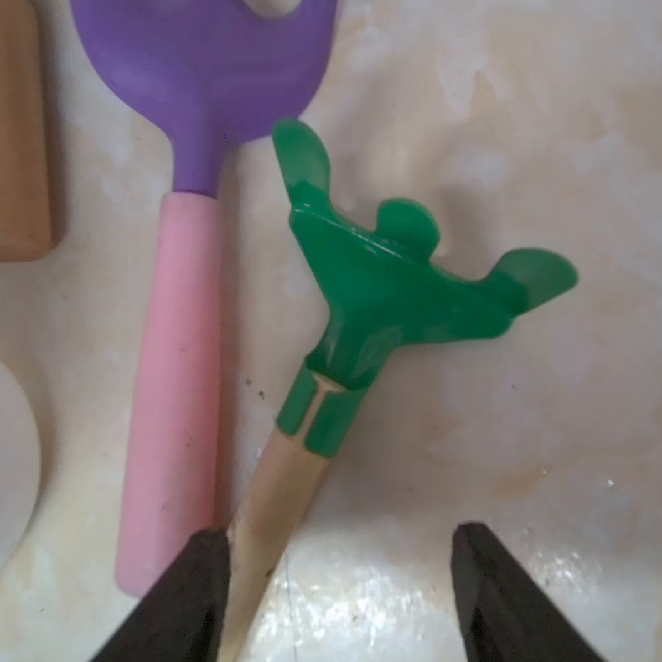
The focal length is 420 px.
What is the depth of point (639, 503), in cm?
11.5
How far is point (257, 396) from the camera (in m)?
0.13
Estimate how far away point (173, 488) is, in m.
0.12
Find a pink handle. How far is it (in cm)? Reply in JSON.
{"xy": [175, 403], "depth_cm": 11.8}
